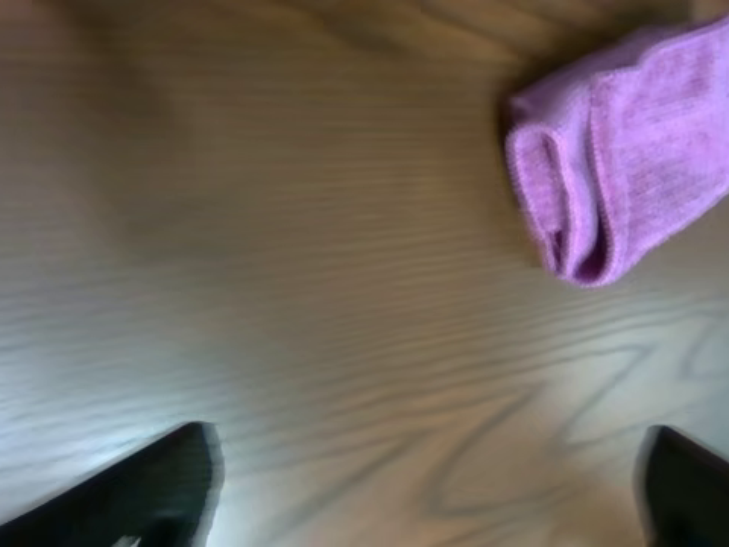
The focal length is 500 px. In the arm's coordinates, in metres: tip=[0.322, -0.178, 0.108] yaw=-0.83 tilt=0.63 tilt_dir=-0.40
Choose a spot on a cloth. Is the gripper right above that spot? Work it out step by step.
Cloth: at (621, 142)
Where the gripper would land: (251, 305)
Error right in the image ≈ 0.174 m
Error up in the image ≈ 0.067 m
Image right, in the arm's axes = (cos(yaw), sin(yaw)) = (cos(-0.83), sin(-0.83)) = (0.675, -0.738)
Image up, in the arm's axes = (-sin(yaw), cos(yaw)) = (0.738, 0.675)
Move = error right × image right + error up × image up = 0.174 × (0.675, -0.738) + 0.067 × (0.738, 0.675) = (0.167, -0.083) m
Goal = tip + move = (0.322, -0.178) + (0.167, -0.083) = (0.489, -0.261) m
Length of the move = √(0.167² + (-0.083)²) = 0.186 m
Lined up (within 0.02 m)? 0.186 ≥ 0.02, so no
